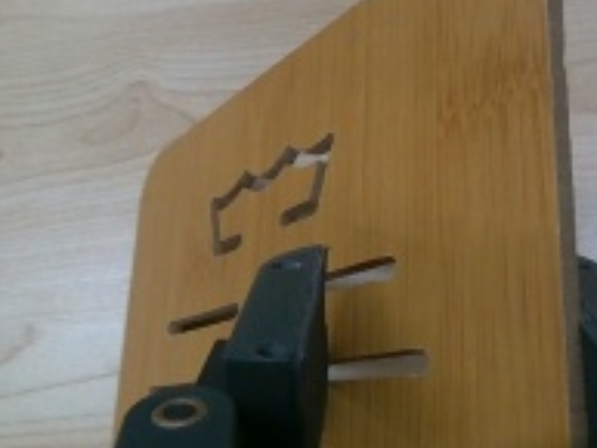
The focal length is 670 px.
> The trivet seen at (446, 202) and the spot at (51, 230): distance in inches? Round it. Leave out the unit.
6
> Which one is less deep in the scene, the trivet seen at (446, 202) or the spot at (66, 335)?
trivet seen at (446, 202)
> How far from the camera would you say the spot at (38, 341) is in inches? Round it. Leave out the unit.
8
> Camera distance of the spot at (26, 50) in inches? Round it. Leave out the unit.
9
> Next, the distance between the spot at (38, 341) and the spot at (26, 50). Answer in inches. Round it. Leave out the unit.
4
